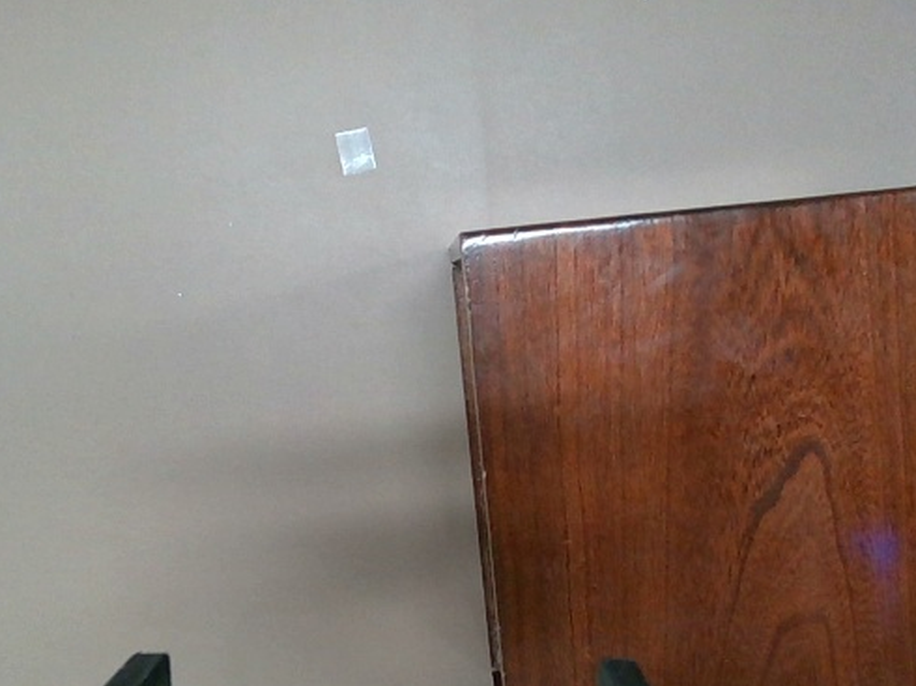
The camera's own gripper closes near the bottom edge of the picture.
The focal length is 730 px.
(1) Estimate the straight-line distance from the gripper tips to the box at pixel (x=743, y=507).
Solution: 0.247 meters
